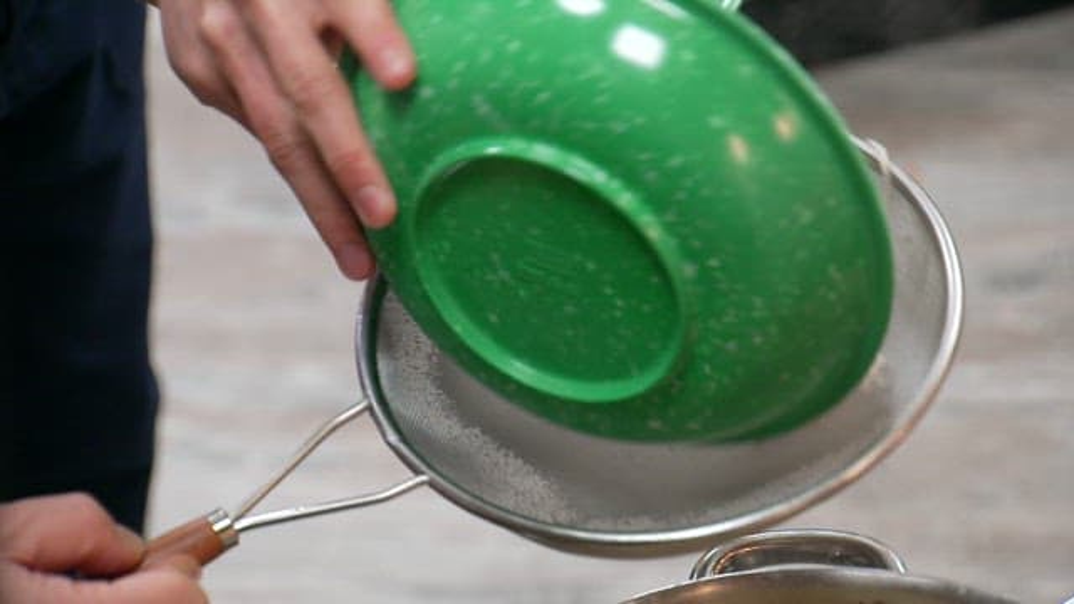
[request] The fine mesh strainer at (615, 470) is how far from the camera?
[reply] about 93.3 cm
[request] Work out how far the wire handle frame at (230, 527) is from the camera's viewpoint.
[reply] about 91.0 cm
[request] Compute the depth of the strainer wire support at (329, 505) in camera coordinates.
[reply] about 89.6 cm
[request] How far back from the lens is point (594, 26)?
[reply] about 78.2 cm
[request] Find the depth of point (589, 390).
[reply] about 85.5 cm
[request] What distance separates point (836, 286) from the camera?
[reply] about 80.8 cm
